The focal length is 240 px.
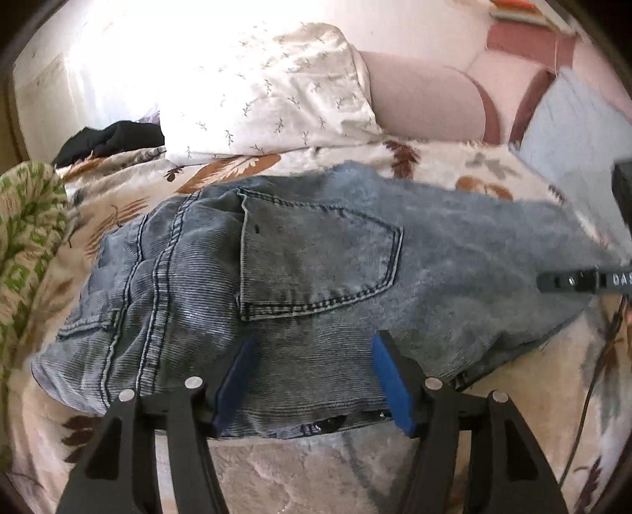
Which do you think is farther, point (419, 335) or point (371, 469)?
point (419, 335)

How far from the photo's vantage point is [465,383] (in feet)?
0.36

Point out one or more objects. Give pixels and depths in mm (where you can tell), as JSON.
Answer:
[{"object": "pale blue pillow", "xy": [569, 131]}, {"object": "green patterned cloth", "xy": [28, 222]}, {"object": "pink padded cushion", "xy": [427, 99], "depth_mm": 393}, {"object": "black garment", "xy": [115, 140]}, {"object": "floral blanket", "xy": [296, 475], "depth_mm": 88}, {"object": "white leaf-print pillow", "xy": [269, 91], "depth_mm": 290}]

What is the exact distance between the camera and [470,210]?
8.12 inches

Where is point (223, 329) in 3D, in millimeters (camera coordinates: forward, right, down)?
(107, -41, 27)

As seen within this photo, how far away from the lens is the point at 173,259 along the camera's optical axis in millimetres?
120

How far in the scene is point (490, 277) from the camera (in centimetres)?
15.0

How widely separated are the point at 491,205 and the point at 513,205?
0.172 feet

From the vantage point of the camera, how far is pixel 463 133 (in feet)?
1.44

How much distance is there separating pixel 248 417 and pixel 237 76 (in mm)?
431

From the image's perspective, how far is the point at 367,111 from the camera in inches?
12.78

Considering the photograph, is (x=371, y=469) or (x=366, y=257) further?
(x=366, y=257)

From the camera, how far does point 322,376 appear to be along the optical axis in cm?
10.8

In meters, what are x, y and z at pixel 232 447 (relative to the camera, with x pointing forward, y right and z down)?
(0.097, -0.041, 0.091)

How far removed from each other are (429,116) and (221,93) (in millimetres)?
431

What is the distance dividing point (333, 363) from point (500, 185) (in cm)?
39.5

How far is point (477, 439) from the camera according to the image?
0.05 m

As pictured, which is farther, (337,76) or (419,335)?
(337,76)
